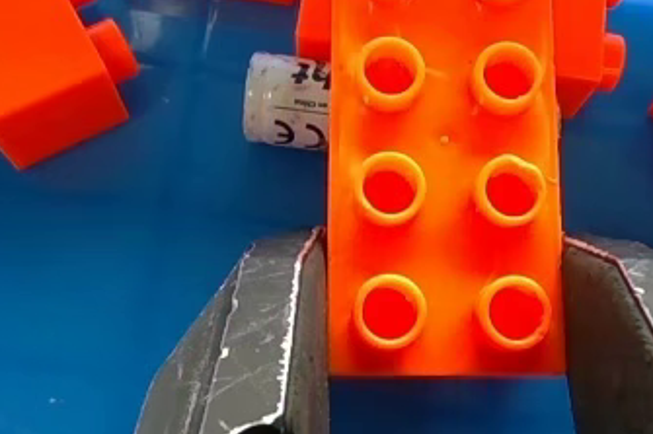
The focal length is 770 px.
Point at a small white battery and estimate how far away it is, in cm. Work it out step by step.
Position in the image: (281, 104)
Endpoints: (283, 145), (290, 58)
Apparent span = √((290 - 283)² + (145 - 58)²) = 87 px
Real span ≈ 1.4 cm
Depth = focal length · real span / apparent span = 770 · 1.4 / 87 = 12.4 cm
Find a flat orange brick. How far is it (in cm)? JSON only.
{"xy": [443, 144], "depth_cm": 9.6}
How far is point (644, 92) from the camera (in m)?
0.135
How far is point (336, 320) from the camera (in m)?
0.092
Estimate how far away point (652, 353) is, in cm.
7.2
